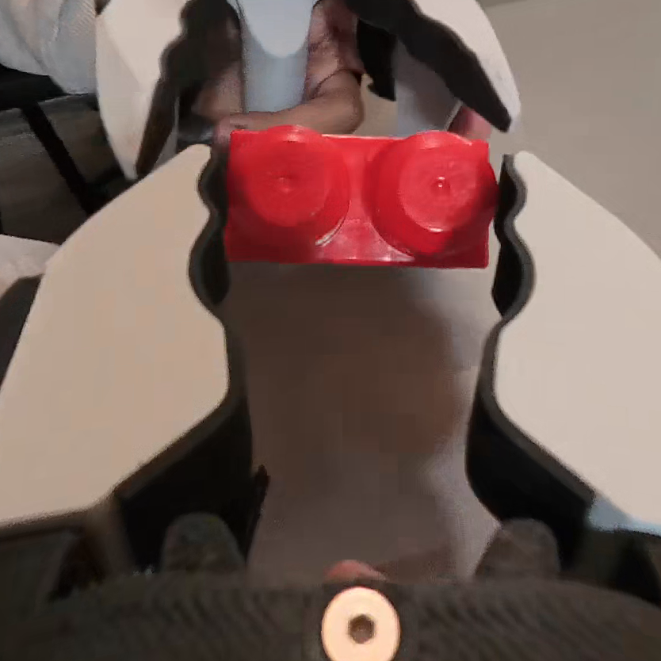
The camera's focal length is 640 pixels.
pixel (159, 474) to pixel (571, 212) straight line (meters): 0.07
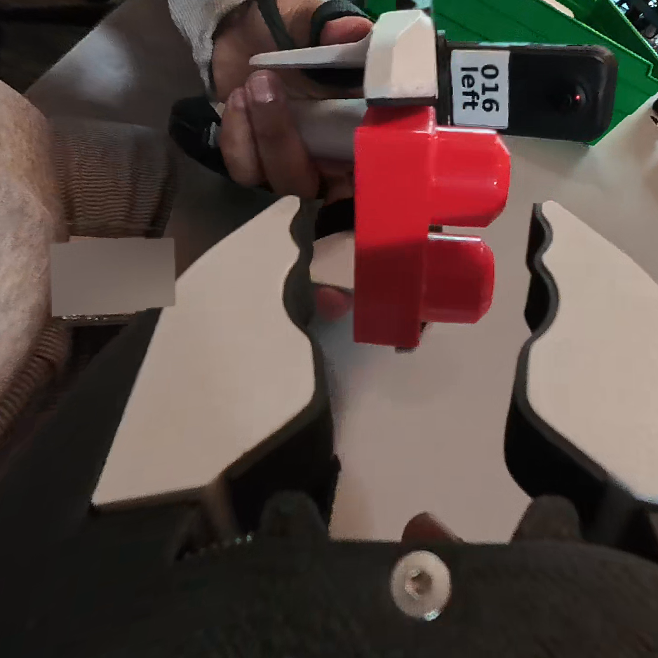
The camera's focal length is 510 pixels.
pixel (529, 172) to the counter @ (638, 216) straight line (meters): 0.14
